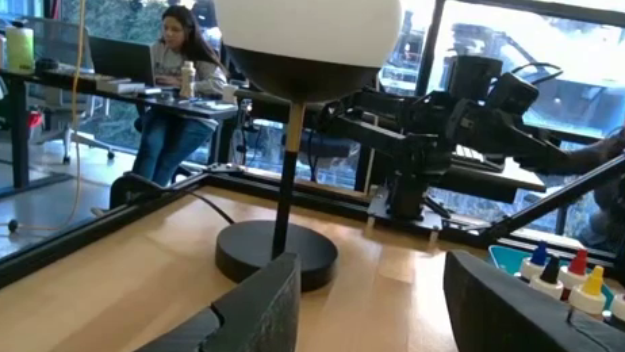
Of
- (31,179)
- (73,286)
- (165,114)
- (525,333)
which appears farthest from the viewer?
(31,179)

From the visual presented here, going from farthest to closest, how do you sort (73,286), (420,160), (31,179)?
(31,179) > (420,160) > (73,286)

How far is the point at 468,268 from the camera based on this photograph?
0.290 feet

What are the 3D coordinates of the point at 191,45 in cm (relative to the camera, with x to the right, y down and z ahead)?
(-65.1, -70.0, 239.3)

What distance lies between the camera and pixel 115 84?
1.994 m

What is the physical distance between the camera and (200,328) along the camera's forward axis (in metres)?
0.066

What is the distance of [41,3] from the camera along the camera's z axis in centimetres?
350.4

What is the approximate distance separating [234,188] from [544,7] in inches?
97.29

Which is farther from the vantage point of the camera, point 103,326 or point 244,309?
point 103,326

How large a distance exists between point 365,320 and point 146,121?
7.585 ft

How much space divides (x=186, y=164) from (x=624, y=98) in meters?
2.705

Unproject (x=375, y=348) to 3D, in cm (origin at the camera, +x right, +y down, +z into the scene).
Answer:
(6.1, 16.8, 41.8)

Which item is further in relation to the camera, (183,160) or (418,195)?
(183,160)

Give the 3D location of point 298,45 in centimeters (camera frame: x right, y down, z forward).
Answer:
(-1.3, -12.4, 42.2)

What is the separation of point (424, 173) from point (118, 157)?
11.166 feet

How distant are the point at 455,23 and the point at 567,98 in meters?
0.809

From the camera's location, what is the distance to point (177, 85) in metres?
2.213

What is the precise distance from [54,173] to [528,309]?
11.729 ft

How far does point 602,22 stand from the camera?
8.025 ft

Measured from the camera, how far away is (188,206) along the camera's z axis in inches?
26.92

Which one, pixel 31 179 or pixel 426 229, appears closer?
pixel 426 229

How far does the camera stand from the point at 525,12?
255.9 centimetres

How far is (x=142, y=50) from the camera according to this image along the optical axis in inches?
84.60
